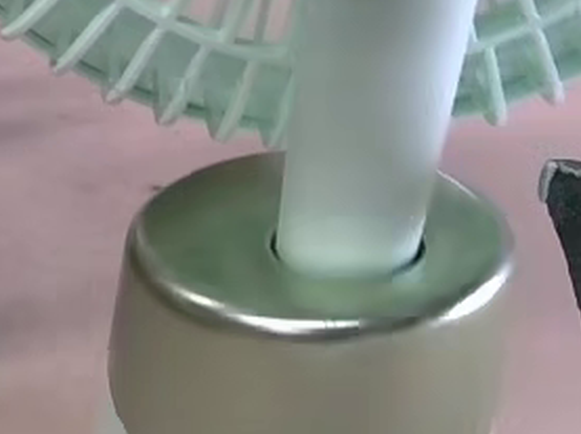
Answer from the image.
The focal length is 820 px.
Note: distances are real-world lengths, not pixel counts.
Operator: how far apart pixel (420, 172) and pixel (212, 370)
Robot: 3.7 cm.
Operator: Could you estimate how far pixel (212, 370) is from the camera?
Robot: 11.0 cm.
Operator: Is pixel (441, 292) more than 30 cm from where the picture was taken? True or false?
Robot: False.
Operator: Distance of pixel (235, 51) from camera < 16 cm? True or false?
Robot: True.
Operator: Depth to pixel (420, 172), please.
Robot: 10.4 cm.
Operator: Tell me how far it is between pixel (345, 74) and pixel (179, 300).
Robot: 3.8 cm.
